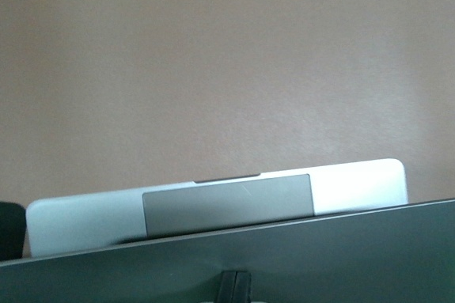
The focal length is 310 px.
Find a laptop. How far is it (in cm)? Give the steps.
Pixel: (99, 219)
Endpoints: (27, 229), (404, 175)
Apparent span = √((404 - 27)² + (229 - 175)²) = 381 px
Physical span ≈ 31.1 cm
Distance = focal length × physical span / apparent span = 310 × 31.1 / 381 = 25.3 cm
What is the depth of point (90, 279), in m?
0.153
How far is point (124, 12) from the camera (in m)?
0.249
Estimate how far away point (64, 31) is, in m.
0.243
